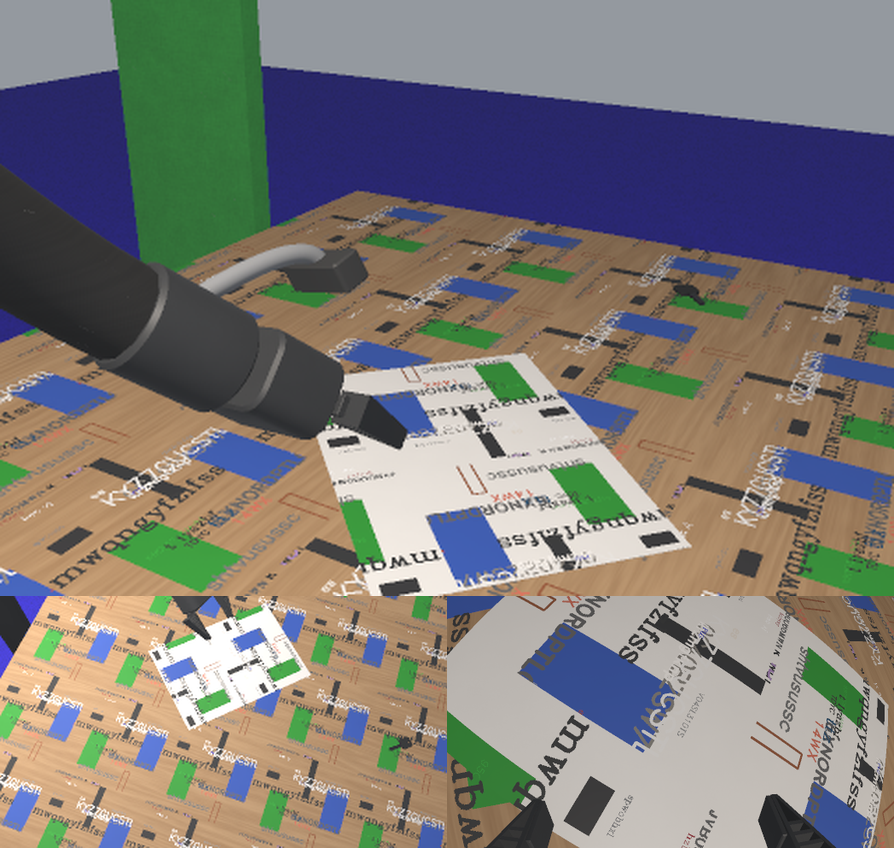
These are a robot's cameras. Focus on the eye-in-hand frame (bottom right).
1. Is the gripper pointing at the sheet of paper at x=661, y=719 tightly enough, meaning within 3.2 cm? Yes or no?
yes
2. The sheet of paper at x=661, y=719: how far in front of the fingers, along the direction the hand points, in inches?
about 2.0 in
